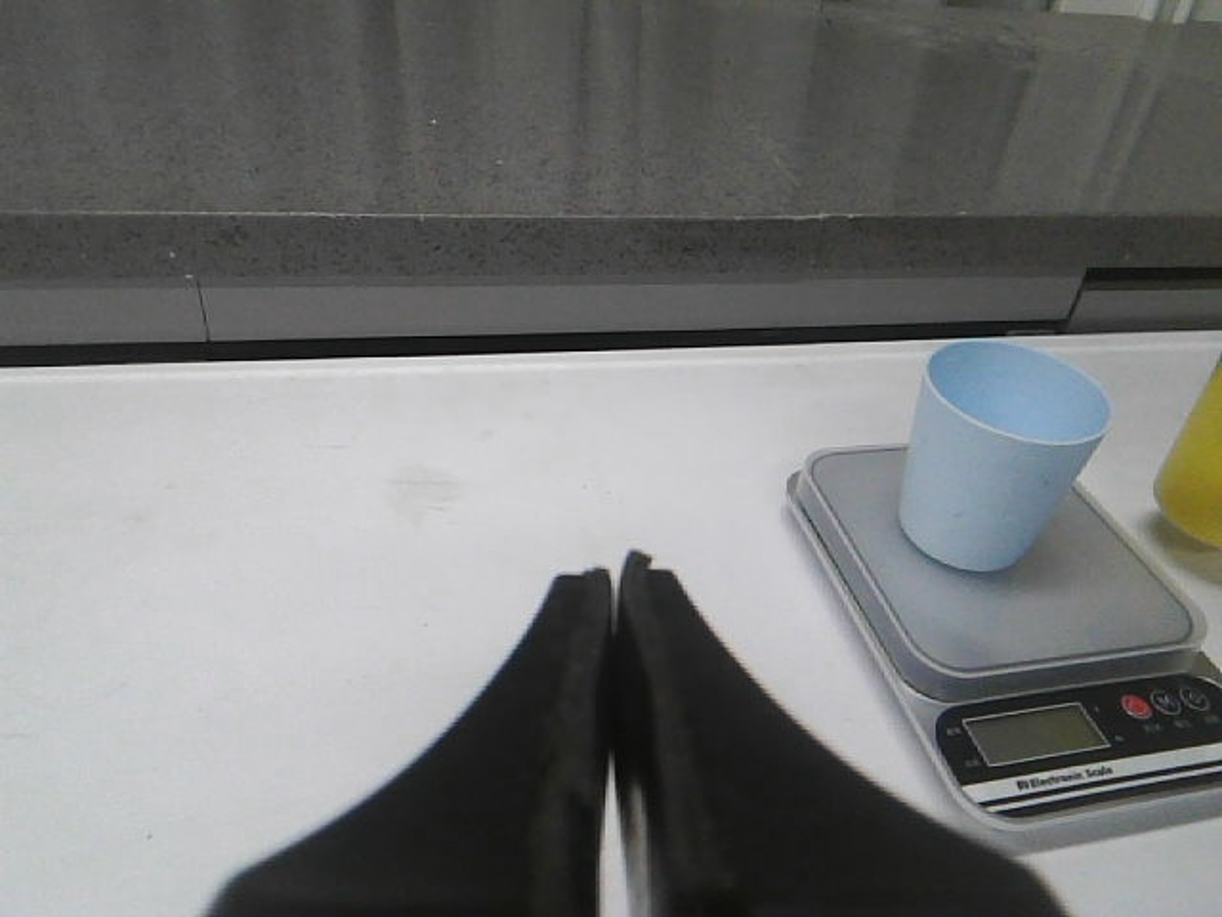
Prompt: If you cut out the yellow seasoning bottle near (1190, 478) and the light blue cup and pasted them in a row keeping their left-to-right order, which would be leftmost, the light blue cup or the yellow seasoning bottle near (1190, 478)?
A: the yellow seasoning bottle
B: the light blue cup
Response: B: the light blue cup

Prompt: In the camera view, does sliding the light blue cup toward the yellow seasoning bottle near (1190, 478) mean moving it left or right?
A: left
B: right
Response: B: right

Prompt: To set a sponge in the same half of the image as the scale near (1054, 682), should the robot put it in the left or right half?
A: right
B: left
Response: A: right

